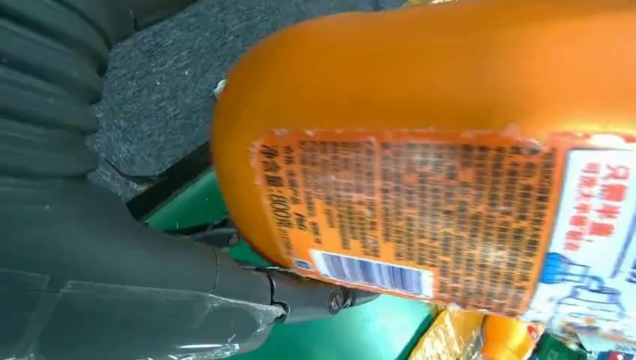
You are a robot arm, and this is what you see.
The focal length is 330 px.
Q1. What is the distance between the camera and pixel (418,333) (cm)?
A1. About 38.6 cm from the camera.

